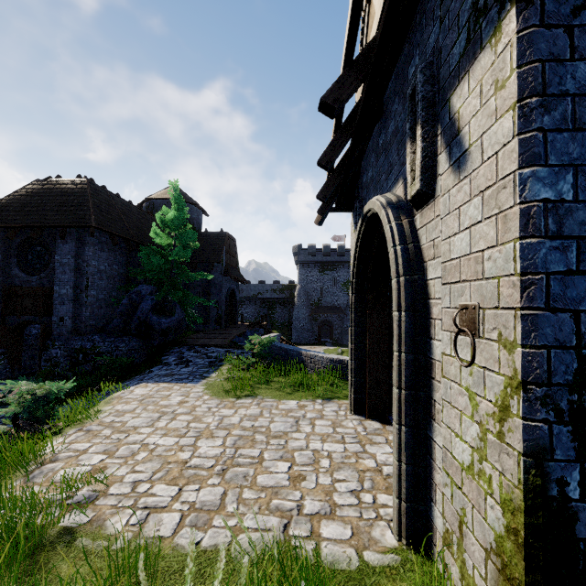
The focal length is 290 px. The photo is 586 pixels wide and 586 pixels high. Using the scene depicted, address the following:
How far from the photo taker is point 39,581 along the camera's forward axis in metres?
2.27

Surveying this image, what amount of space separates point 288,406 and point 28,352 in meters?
16.5

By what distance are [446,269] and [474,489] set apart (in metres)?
1.54

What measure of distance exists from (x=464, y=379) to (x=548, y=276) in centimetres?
91

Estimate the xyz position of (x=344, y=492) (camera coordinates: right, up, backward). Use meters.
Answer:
(0.64, -2.47, -3.63)

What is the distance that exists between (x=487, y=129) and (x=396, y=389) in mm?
2292

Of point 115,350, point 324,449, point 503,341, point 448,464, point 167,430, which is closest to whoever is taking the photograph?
point 503,341

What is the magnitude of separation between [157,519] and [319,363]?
7.11 metres

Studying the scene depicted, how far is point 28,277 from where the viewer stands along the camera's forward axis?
576 inches

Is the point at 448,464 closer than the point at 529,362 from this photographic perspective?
No

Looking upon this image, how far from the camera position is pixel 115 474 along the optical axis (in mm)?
3777

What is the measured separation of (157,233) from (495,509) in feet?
59.5

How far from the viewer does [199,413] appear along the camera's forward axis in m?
6.18

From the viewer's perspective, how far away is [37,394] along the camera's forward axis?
6246 millimetres

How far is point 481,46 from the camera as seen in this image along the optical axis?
6.28 ft

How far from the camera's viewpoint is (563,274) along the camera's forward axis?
149cm

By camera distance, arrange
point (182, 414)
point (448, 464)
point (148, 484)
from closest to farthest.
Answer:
1. point (448, 464)
2. point (148, 484)
3. point (182, 414)

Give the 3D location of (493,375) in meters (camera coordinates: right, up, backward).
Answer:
(1.19, -0.49, -1.75)

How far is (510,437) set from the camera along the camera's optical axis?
1593 mm

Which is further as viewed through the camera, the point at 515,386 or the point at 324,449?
the point at 324,449

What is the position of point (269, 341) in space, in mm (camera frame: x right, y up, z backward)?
(-883, -1852, -11078)

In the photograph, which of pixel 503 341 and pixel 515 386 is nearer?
pixel 515 386

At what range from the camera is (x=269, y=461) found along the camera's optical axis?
4.31 meters
